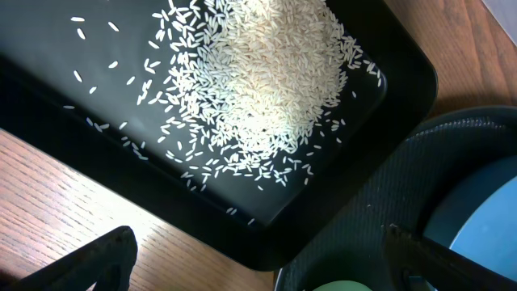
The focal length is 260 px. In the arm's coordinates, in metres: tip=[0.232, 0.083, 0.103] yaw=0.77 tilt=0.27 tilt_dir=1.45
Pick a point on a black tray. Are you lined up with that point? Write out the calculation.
Black tray: pixel (44, 49)
Where the gripper would land: (229, 149)
Gap right in the picture: about -0.111 m
Gap up in the picture: about 0.070 m
Picture right, in the arm's axes = (cos(yaw), sin(yaw)) = (cos(0.77), sin(0.77)) = (0.718, 0.696)
Picture up, in the arm's axes = (-sin(yaw), cos(yaw)) = (-0.696, 0.718)
Move = gap right * picture right + gap up * picture up = -0.111 * (0.718, 0.696) + 0.070 * (-0.696, 0.718) = (-0.128, -0.027) m
Target = tip + move = (0.232, 0.083) + (-0.128, -0.027) = (0.104, 0.056) m
Length of the move = sqrt((-0.128)^2 + (-0.027)^2) = 0.131 m
Lined up (within 0.02 m)? 0.131 >= 0.02, so no
